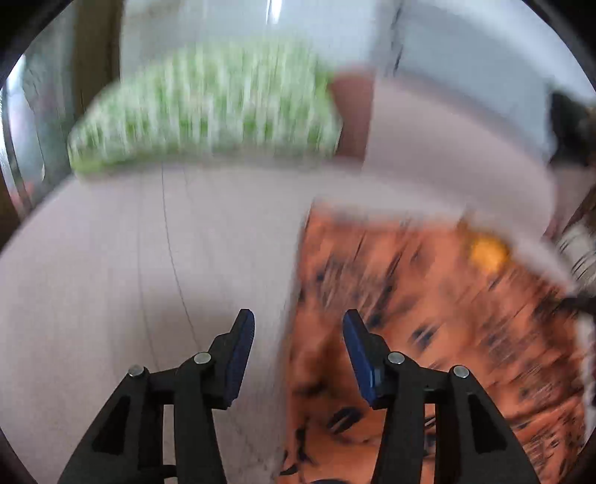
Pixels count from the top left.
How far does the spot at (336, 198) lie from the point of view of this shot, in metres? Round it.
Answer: Roughly 0.23 metres.
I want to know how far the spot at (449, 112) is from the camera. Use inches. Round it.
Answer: Roughly 13 inches.
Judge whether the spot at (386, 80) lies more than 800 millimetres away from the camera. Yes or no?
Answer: No.
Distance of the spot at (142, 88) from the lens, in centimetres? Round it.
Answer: Roughly 20 centimetres.
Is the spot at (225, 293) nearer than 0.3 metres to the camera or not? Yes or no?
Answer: Yes.
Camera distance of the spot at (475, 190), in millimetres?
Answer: Roughly 367 millimetres.
